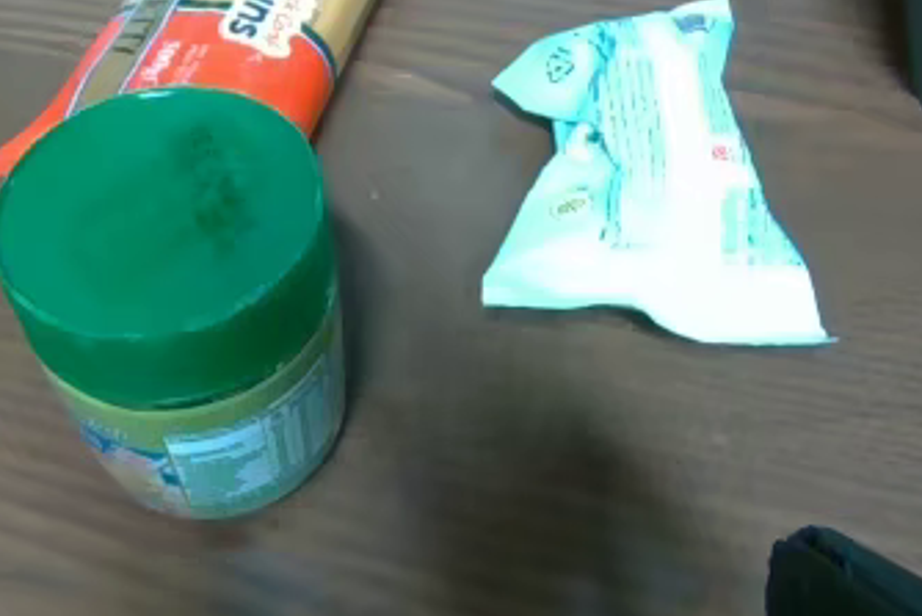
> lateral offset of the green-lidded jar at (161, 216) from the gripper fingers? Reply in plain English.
The left-right offset of the green-lidded jar at (161, 216) with respect to the end effector is 3.1 centimetres to the left.
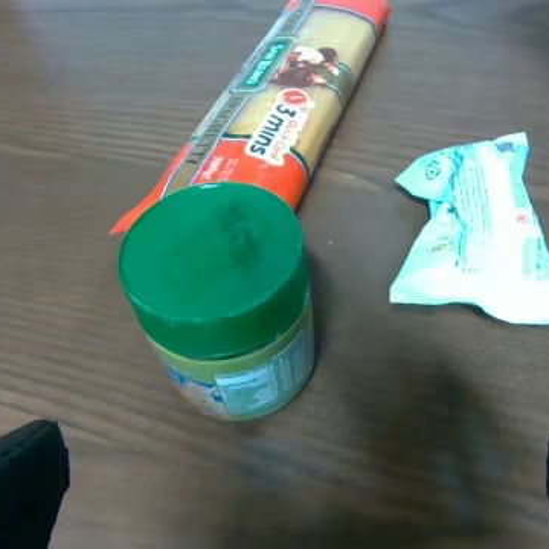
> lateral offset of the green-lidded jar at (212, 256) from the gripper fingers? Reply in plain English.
The left-right offset of the green-lidded jar at (212, 256) with respect to the end effector is 3.1 centimetres to the left.
